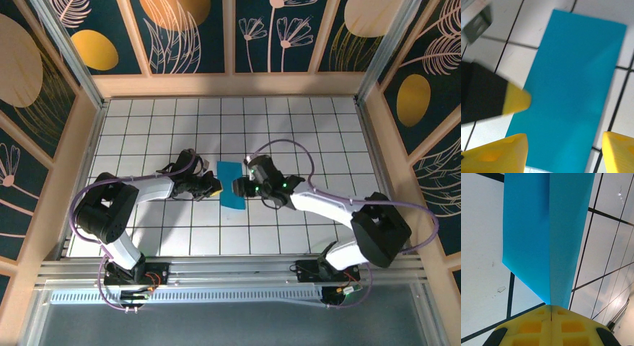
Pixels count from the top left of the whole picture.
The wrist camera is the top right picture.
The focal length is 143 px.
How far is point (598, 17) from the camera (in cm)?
19.1
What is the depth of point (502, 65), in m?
0.238
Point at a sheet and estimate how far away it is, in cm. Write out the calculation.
Pixel: (579, 90)
Edge pixels: (526, 80), (604, 104)
Apparent size = √((604 − 526)² + (104 − 80)²) = 82 px
Real size ≈ 10.2 cm
Depth = focal length × real size ÷ apparent size = 143 × 10.2 ÷ 82 = 17.8 cm
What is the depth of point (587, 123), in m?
0.168
